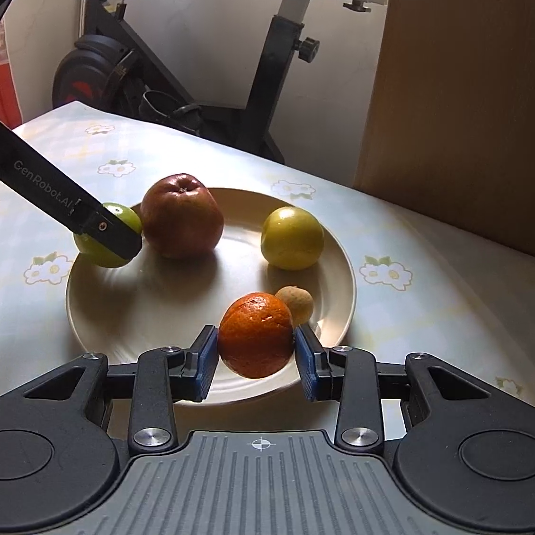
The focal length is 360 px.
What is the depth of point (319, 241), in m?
0.25
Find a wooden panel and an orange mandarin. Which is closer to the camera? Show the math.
Wooden panel: pixel (510, 85), depth: about 24.7 cm
Orange mandarin: pixel (256, 334), depth: about 12.5 cm
Compare the depths: 12.5 < 24.7
Answer: orange mandarin
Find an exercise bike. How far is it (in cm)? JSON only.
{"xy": [273, 61], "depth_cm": 65.6}
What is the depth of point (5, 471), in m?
0.04
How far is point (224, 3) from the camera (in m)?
0.87
